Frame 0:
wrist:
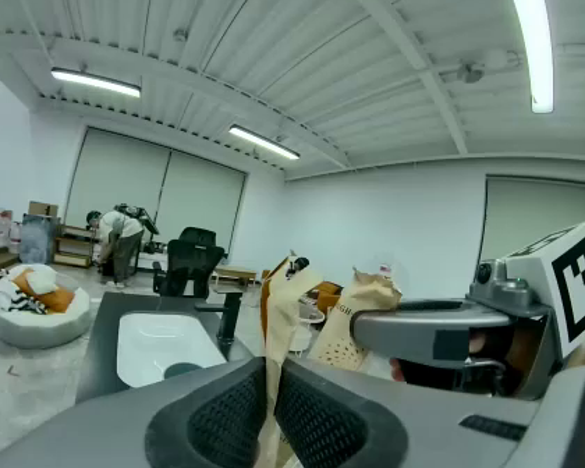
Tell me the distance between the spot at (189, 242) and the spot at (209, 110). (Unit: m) Close to 2.76 m.
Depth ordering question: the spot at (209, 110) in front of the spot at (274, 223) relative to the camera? yes
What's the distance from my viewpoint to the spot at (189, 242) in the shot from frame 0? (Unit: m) Somewhere near 1.74 m.
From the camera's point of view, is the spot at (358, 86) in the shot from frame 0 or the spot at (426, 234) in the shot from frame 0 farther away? The spot at (426, 234) in the shot from frame 0 lies farther out.
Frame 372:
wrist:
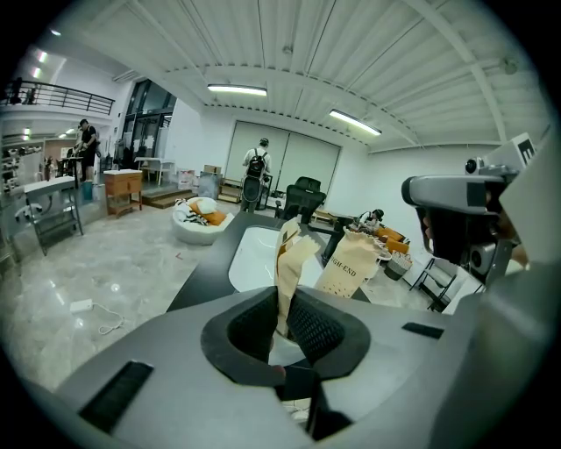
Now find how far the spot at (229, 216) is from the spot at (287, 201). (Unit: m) About 1.10 m, straight-line.
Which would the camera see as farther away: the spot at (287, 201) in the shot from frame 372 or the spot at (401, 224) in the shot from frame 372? The spot at (401, 224) in the shot from frame 372 is the more distant one.
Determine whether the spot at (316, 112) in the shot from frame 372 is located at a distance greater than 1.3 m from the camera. yes
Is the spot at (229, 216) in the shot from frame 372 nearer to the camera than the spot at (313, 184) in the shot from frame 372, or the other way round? Looks like the spot at (313, 184) in the shot from frame 372.
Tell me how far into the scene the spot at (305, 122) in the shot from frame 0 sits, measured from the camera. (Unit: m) 3.19 m.
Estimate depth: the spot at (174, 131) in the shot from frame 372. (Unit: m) 3.44 m or so.
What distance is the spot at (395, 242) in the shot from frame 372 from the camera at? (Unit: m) Its depth is about 2.29 m.
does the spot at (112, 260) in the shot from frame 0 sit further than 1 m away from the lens yes
